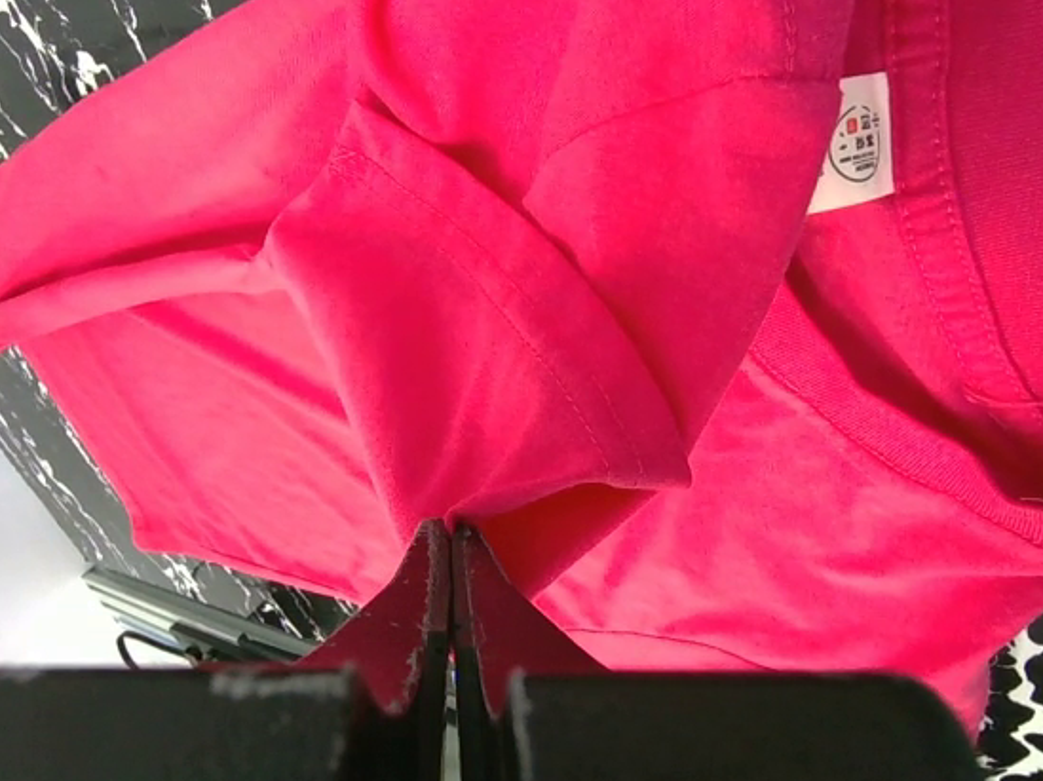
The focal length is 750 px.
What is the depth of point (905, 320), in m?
0.180
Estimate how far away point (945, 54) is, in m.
0.146
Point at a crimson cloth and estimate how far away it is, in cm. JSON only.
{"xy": [403, 253], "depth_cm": 21.1}
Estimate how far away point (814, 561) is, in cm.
24.2
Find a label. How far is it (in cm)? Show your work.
Location: (855, 175)
Opposite edges: (845, 78), (851, 203)
Apparent size = √((851 - 845)² + (203 - 78)²) = 125 px
Physical size ≈ 2.6 cm
Distance from the camera = focal length · physical size / apparent size = 750 · 2.6 / 125 = 15.6 cm
